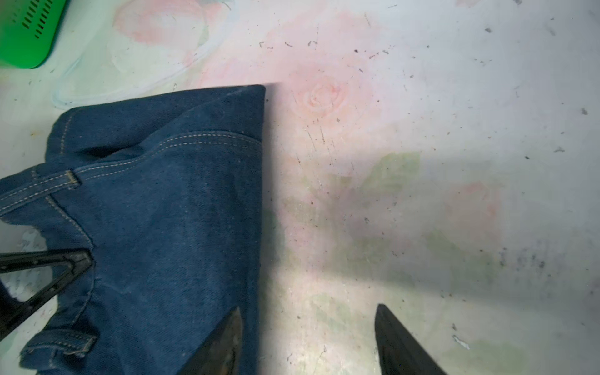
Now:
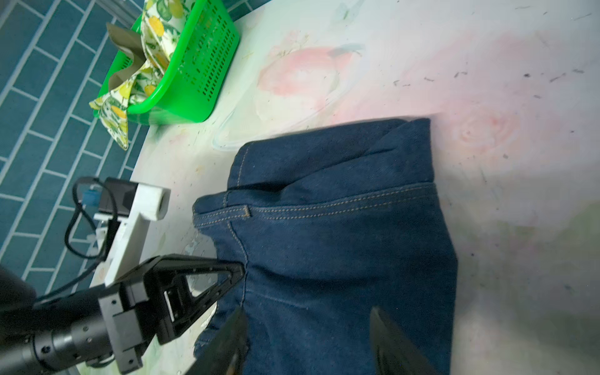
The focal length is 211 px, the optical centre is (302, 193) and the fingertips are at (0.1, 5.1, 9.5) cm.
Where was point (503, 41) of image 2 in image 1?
[343, 17]
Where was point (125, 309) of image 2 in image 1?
out of view
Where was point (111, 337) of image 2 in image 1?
out of view
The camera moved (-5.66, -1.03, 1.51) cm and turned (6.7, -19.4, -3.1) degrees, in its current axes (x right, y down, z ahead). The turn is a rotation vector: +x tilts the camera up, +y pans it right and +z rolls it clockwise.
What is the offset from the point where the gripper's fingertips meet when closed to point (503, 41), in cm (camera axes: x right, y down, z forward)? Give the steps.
Same point in image 1: (343, 17)
Lens distortion: small
With the camera's turn undone = (343, 17) rotated by (-6.7, 19.4, 3.1) degrees = (428, 40)
Parallax in x = 428 - 503 = -75 px
Pixels from centre = 428 - 302 = 126 px
Depth = (focal length * move right - pixels from centre * move ahead) / parallax = (211 * (-5.66) - 126 * 1.51) / (-75) = (-1194.26 - 190.26) / (-75) = -1384.52 / (-75) = 18.5 cm
Right of the camera: about 17.7 cm
Down from the camera: about -12.5 cm
From the fingertips = (right, down, depth) - fingertips = (17.7, -12.5, 18.5) - (0.1, 5.1, 9.5) = (17.6, -17.6, 9.0) cm
Is that point where the fingertips would close? no
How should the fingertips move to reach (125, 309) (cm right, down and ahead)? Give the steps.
Same point in image 1: out of view, so can't triangulate
Depth: about 15.5 cm
Right of the camera: about -13.1 cm
Down from the camera: about 8.0 cm
From the fingertips = (right, down, depth) - fingertips = (-13.1, 8.0, 15.5) - (0.1, 5.1, 9.5) = (-13.2, 2.9, 6.0) cm
Is that point where the fingertips would close? no
